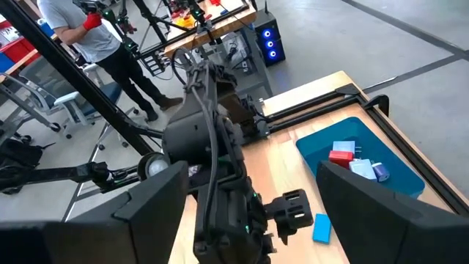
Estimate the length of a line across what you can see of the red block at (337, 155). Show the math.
True size ~ 5.4 cm
Opposite edges: (330, 152), (350, 161)
Size in the image = sqrt((350 - 330)**2 + (161 - 152)**2) = 22 px
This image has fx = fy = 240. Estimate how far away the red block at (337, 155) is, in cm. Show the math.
Distance = focal length * true size / size in the image = 240 * 5.4 / 22 = 58.9 cm
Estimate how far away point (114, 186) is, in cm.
93.9
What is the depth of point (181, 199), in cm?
9.6
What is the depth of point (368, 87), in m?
1.959
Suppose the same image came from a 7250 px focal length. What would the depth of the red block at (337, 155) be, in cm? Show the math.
Distance = focal length * true size / size in the image = 7250 * 5.4 / 22 = 1779.5 cm
